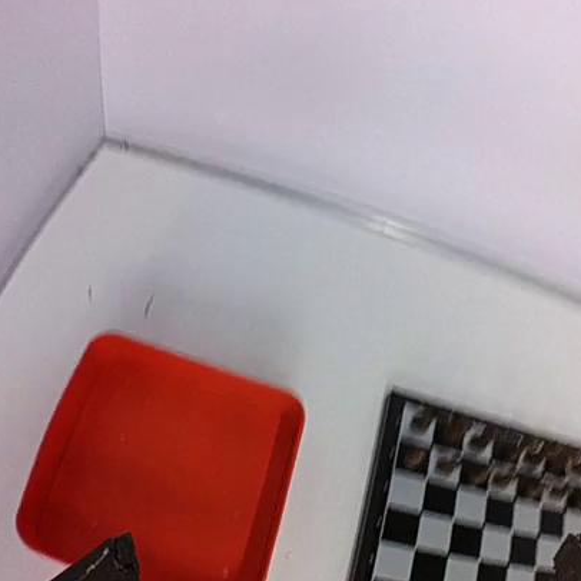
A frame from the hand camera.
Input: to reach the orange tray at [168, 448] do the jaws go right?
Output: No.
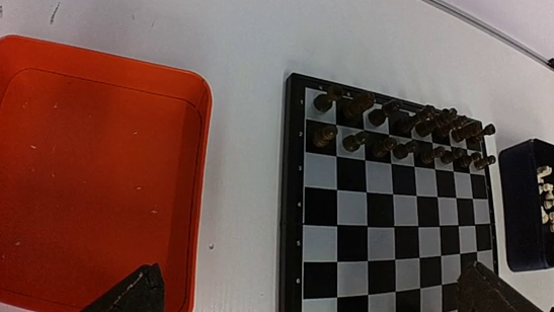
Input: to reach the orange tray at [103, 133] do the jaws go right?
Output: No.
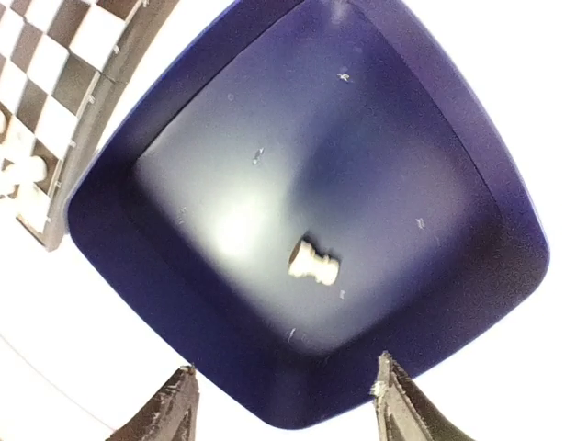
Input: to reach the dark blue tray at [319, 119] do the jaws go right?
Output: Yes.
